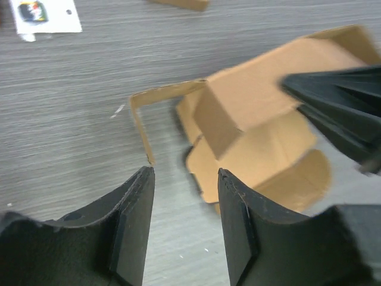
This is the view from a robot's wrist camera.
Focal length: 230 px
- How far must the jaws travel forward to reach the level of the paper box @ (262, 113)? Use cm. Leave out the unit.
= 5.2
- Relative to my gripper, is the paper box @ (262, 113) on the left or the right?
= right
